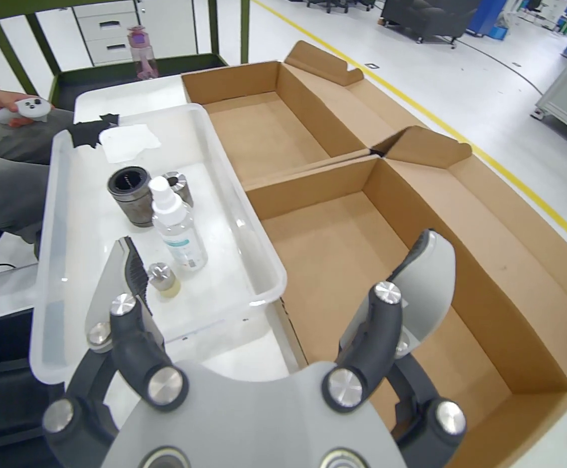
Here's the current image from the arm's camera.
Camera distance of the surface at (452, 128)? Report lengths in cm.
175.0 cm
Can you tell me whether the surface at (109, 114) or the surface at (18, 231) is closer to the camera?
The surface at (109, 114)
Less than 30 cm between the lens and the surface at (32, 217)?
No
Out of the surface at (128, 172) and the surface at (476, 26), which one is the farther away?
The surface at (476, 26)
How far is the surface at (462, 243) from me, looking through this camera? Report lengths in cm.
28.1 cm
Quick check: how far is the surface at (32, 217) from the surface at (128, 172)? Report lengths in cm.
39.3 cm
